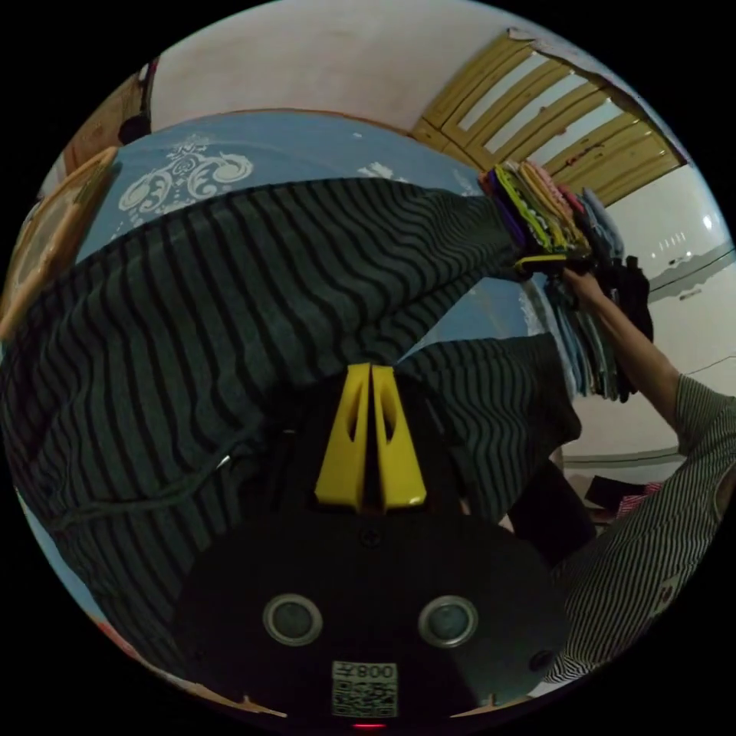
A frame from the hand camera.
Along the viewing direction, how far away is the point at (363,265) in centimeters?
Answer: 24.3 cm.
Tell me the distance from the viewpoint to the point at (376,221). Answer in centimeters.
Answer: 28.1 cm.
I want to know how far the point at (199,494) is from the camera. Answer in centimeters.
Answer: 12.9 cm.
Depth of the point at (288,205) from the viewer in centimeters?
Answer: 22.4 cm.
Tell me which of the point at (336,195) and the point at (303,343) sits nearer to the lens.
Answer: The point at (303,343).
